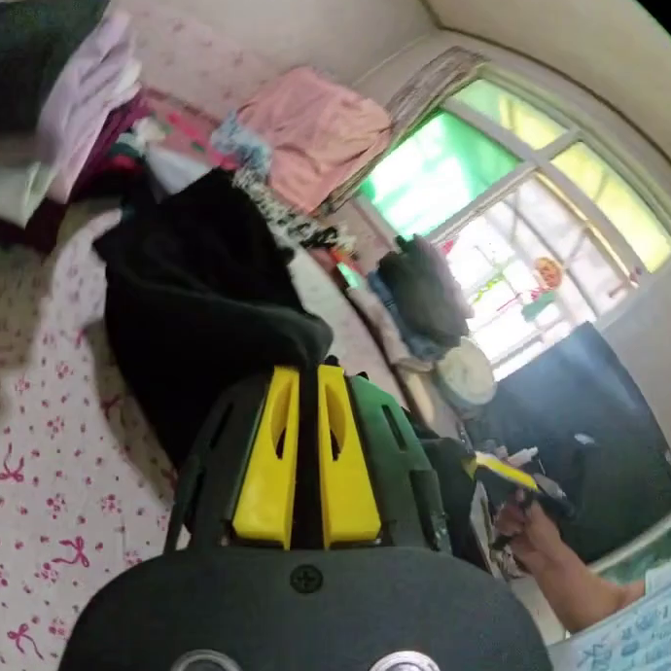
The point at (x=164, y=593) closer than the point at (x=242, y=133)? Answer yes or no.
yes

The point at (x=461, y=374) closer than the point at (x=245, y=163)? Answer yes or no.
yes

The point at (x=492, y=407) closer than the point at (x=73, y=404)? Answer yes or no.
no

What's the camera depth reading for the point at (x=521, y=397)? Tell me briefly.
109.4 cm from the camera.

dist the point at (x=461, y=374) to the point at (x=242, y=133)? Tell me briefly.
It's about 189.2 cm.

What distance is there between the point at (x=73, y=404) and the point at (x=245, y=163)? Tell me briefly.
Close to 159.5 cm.

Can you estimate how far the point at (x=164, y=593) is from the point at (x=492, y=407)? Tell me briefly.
Straight line: 136.1 cm.

